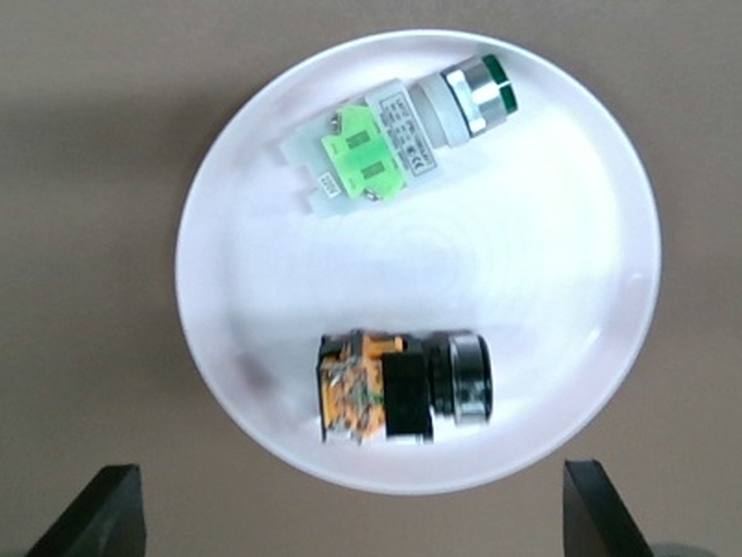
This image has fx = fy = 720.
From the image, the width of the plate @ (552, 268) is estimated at 184 mm.
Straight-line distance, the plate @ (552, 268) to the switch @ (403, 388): 79 mm.
